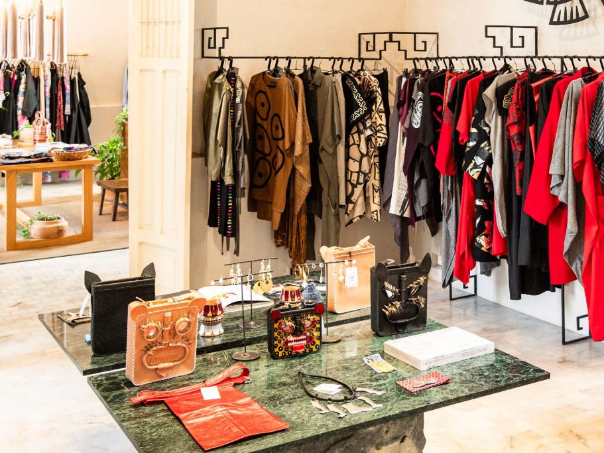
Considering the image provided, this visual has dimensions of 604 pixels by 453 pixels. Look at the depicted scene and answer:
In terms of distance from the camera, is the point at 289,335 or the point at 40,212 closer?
the point at 289,335

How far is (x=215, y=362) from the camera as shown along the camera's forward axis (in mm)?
2507

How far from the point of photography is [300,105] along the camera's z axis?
4773 millimetres

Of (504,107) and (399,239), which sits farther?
(399,239)

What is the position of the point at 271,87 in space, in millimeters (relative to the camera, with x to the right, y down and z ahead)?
(-191, -870, 4785)

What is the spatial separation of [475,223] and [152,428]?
280cm

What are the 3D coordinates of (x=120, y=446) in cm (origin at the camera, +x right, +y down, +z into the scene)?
(-77, 94, 327)

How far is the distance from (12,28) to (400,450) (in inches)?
209

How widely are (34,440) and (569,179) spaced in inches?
109

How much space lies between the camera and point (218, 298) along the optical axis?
2734mm

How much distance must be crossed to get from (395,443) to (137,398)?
86 cm

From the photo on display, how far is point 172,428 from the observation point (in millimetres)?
2044

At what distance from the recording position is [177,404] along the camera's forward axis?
2.18 meters

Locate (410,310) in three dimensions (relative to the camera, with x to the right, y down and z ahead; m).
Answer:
(0.39, 0.30, 2.75)

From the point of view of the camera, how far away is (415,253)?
19.2 feet

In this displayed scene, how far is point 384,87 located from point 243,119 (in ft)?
3.41

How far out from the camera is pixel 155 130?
486 centimetres

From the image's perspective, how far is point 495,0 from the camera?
478 cm

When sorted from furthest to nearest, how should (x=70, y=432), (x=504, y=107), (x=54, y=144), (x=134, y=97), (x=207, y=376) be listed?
1. (x=54, y=144)
2. (x=134, y=97)
3. (x=504, y=107)
4. (x=70, y=432)
5. (x=207, y=376)

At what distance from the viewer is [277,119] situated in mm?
4781

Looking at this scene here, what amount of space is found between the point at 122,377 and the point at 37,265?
4.14 m

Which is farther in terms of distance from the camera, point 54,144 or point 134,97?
point 54,144

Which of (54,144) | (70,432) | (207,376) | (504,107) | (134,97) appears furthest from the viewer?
(54,144)
